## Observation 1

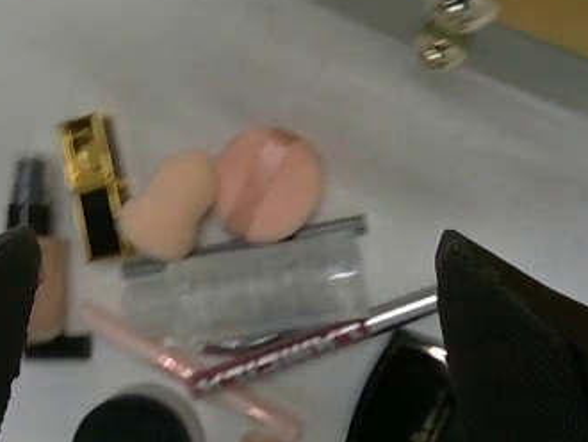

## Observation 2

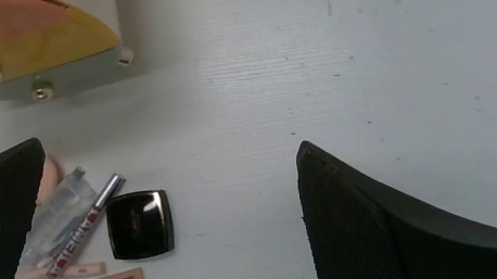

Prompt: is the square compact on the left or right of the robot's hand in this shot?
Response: Left.

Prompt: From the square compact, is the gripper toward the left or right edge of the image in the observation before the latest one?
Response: Left.

